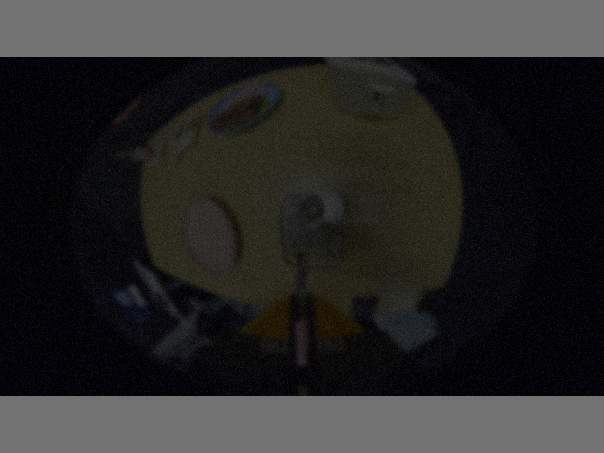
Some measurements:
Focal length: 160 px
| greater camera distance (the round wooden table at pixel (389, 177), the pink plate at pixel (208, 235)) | the pink plate |
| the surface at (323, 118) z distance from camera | 233 mm |
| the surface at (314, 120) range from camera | 237 mm |
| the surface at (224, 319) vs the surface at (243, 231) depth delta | 697 mm |
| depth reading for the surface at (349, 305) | 303 mm |
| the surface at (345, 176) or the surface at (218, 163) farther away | the surface at (218, 163) |
